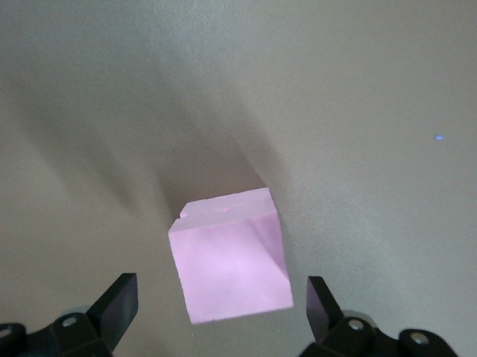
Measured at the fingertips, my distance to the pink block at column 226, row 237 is 3.2 centimeters.
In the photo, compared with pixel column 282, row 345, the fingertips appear higher.
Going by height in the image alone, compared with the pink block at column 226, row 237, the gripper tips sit lower.
